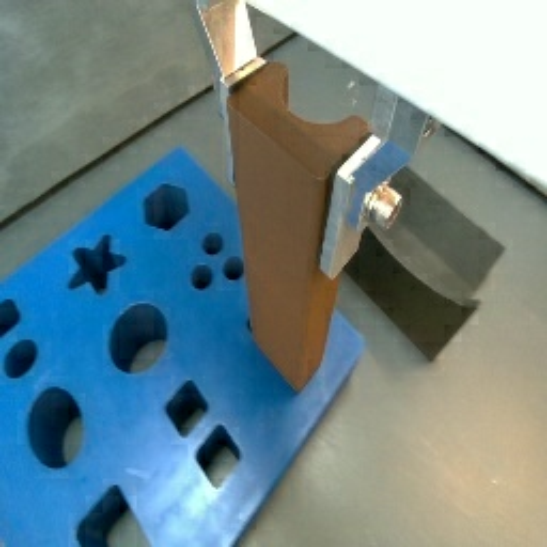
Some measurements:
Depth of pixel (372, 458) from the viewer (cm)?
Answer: 26.5 centimetres.
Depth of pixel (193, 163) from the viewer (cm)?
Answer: 33.1 centimetres.
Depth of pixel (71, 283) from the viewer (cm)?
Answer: 26.9 centimetres.
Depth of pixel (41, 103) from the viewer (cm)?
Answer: 35.1 centimetres.
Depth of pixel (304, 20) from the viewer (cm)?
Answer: 8.5 centimetres.
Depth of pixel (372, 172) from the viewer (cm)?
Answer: 10.9 centimetres.
